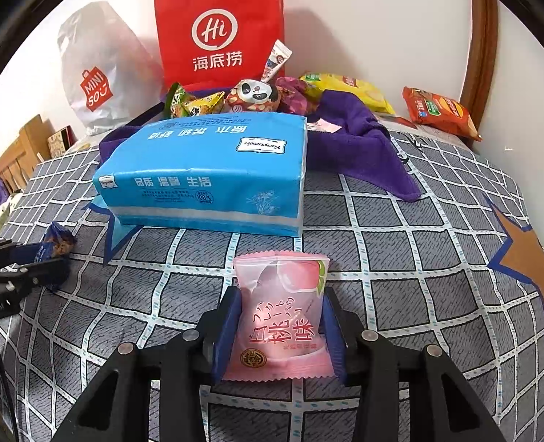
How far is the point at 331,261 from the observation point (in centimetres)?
13.5

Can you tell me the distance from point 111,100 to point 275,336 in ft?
1.656

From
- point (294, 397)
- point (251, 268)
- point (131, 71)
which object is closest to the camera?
point (294, 397)

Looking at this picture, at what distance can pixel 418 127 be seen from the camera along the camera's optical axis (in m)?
0.334

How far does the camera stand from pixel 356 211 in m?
0.166

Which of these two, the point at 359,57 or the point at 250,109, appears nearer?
the point at 250,109

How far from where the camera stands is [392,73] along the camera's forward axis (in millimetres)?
381

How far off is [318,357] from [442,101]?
0.542m

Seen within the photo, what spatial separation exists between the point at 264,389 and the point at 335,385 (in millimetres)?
34

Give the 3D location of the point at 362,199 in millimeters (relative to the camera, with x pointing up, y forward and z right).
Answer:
(19, 175, 74)

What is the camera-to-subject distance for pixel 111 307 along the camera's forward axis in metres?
0.111

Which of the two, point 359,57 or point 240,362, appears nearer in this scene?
point 240,362

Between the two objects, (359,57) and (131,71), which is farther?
(359,57)

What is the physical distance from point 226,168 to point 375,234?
110 millimetres

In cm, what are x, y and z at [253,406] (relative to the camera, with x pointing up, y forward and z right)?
(-8.2, 7.5, -0.9)

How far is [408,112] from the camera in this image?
1.229 ft

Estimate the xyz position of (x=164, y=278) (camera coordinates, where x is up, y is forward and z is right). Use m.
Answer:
(-0.036, 0.129, -0.069)

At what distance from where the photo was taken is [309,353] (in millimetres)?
87

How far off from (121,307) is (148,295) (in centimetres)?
2.2

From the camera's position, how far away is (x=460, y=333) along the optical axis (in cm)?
8.7

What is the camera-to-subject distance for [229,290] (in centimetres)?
10.3

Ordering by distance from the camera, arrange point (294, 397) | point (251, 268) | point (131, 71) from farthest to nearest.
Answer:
point (131, 71) > point (251, 268) > point (294, 397)

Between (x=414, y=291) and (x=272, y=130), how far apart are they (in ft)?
0.449
